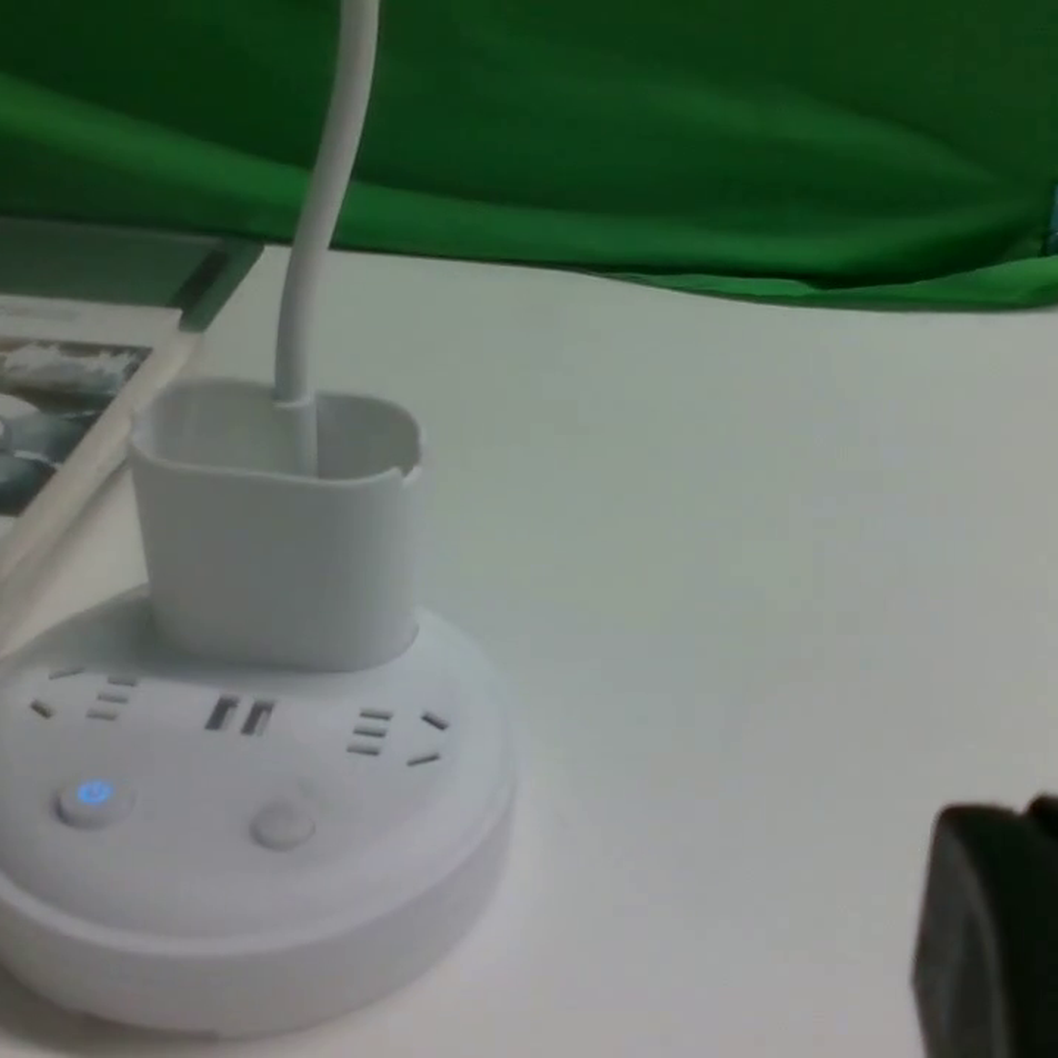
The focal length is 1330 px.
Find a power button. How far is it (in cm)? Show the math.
Position in the image: (91, 798)
Endpoints: (56, 803), (132, 803)
Size in the image = 132 - 56 = 76 px
Actual size ≈ 1.6 cm
Distance from the camera = focal length · actual size / size in the image = 1330 · 1.6 / 76 = 28.0 cm
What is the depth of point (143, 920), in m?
0.27
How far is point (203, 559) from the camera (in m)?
0.32
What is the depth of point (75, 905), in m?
0.27
